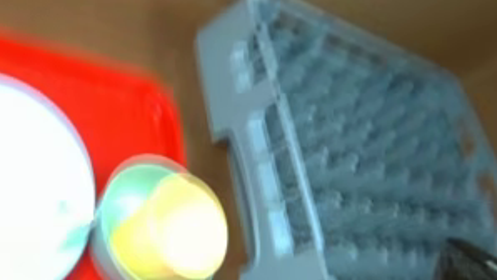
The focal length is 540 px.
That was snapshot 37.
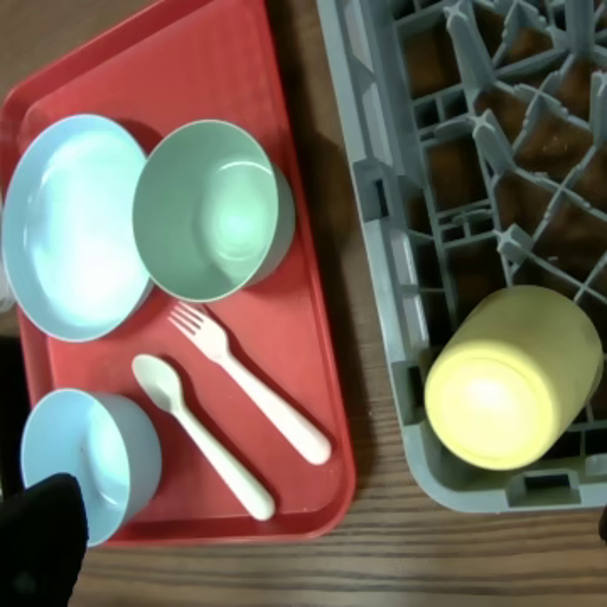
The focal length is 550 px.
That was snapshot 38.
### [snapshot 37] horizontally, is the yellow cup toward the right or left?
Left.

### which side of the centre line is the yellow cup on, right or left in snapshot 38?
Right.

